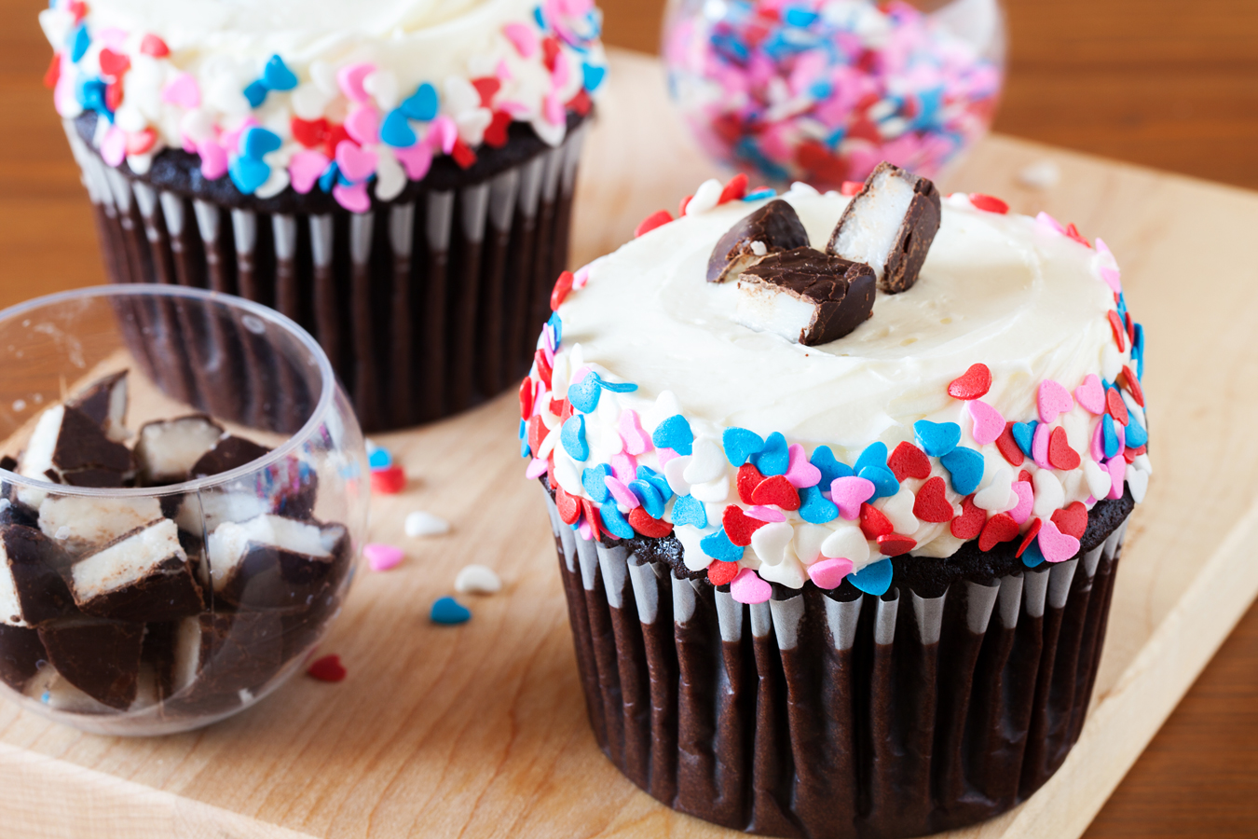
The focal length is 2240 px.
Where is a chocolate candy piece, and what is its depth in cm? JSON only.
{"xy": [276, 561], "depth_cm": 25.9}
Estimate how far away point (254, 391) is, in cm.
29.7
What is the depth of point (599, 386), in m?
0.237
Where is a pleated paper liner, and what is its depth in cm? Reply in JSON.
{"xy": [352, 276], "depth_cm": 31.6}
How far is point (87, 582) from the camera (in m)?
0.251
